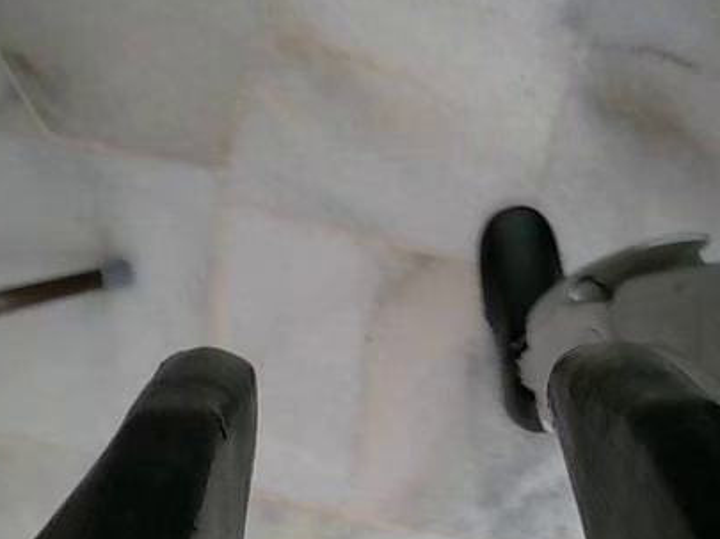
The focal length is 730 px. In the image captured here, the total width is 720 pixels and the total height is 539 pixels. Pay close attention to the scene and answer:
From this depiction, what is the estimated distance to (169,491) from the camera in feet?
0.205

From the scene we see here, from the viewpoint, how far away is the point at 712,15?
61.0cm

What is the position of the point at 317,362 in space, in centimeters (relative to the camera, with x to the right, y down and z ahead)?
(-3.8, 8.3, 64.3)

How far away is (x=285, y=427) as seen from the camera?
2.134ft

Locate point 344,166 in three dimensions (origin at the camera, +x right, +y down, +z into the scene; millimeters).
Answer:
(-14, -88, 633)

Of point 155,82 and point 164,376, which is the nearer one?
point 164,376

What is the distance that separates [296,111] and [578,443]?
570mm

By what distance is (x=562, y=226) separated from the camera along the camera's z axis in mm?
621

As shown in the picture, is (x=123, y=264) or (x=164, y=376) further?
(x=123, y=264)

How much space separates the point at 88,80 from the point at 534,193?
40.0 centimetres

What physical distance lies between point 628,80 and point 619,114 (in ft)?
0.092

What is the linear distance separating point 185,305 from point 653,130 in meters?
0.428

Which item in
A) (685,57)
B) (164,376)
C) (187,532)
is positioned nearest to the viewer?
(187,532)

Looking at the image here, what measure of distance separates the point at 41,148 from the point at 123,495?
0.659m

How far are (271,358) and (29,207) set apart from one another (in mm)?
255

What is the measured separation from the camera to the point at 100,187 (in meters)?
0.649

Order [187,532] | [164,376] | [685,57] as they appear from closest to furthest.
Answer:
[187,532] → [164,376] → [685,57]

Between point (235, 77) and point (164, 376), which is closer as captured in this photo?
point (164, 376)

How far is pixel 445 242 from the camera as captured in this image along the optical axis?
628 mm

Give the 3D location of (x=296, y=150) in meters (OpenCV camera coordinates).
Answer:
(-0.055, -0.102, 0.637)

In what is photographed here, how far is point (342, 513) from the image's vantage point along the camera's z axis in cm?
65.1

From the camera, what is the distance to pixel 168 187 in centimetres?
64.7

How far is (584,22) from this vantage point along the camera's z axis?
61.7 centimetres
